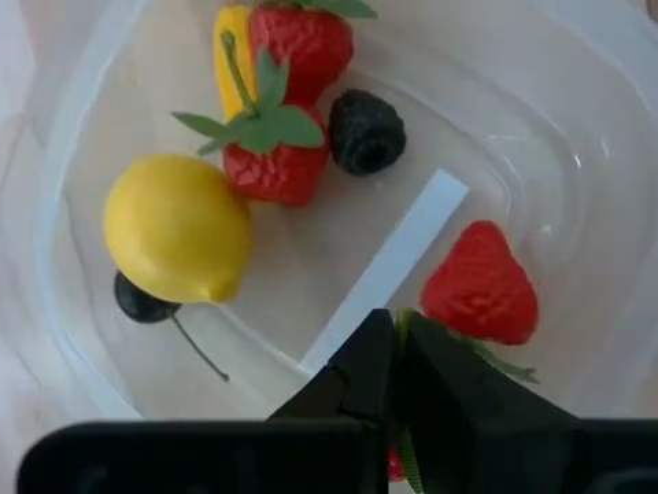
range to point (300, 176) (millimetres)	124
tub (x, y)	(625, 163)
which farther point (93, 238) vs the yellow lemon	point (93, 238)
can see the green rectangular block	false
